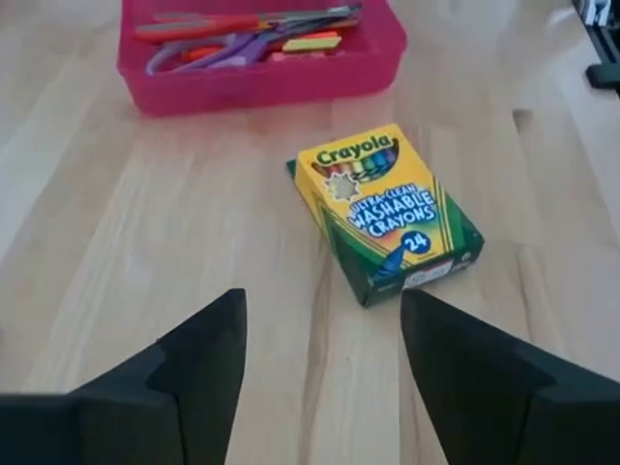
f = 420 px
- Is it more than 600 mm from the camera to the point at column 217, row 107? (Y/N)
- N.
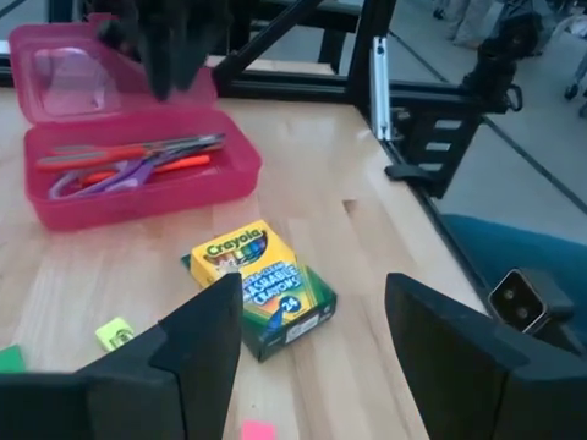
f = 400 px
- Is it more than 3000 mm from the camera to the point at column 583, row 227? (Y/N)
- N.
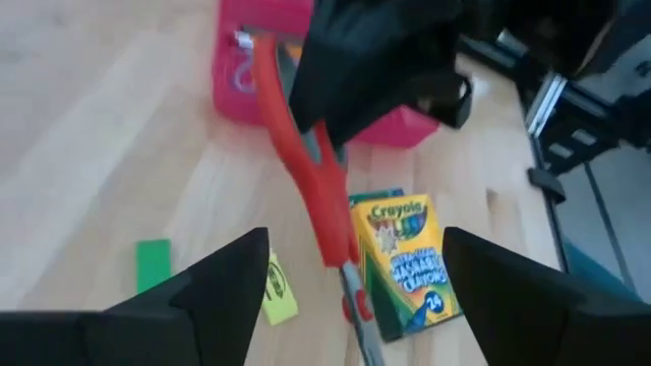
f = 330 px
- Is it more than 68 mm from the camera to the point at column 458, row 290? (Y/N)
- Y.
